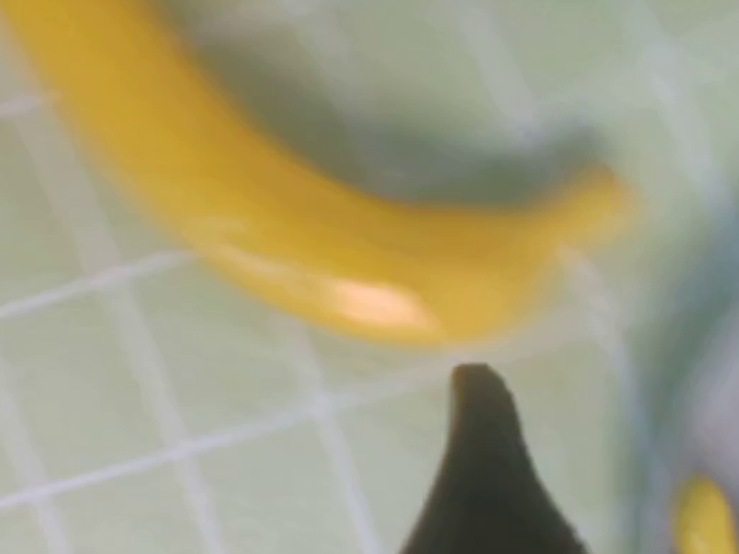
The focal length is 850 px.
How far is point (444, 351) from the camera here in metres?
0.223

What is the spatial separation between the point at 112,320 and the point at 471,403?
141 millimetres

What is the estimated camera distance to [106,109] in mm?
187

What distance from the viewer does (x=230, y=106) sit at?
0.197 m

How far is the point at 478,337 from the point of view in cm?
20.1

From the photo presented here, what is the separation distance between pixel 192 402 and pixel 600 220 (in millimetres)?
112

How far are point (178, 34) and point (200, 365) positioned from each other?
3.34 inches

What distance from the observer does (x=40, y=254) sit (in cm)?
21.5

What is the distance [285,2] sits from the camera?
213mm

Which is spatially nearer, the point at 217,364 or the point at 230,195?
the point at 230,195

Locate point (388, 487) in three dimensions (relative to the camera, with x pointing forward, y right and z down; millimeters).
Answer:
(225, 5, 55)

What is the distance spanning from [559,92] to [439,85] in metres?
0.031

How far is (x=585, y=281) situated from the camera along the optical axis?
0.732ft

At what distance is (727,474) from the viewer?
0.746ft

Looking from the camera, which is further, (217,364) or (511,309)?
(217,364)

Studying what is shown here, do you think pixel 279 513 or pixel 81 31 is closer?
pixel 81 31

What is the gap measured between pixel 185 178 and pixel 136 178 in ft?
0.040

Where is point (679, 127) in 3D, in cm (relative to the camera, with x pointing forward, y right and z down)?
(22.1, 7.9, -3.8)

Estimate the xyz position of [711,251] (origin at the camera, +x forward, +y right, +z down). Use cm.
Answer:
(22.4, 8.8, -0.7)

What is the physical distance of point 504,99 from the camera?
218mm
